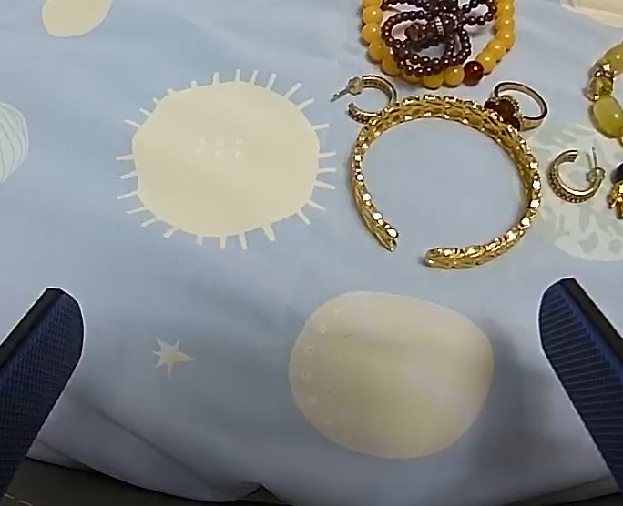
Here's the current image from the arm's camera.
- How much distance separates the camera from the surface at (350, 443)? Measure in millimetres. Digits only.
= 138
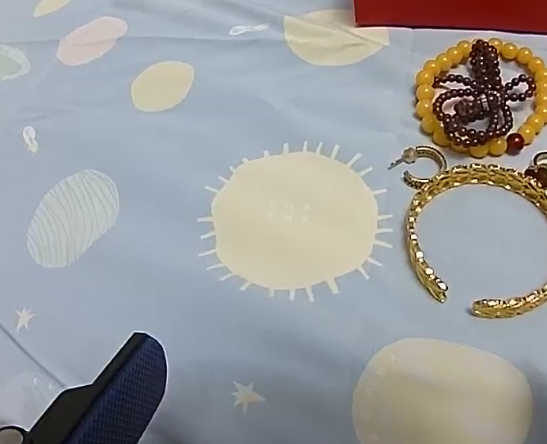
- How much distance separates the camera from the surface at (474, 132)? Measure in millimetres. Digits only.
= 169
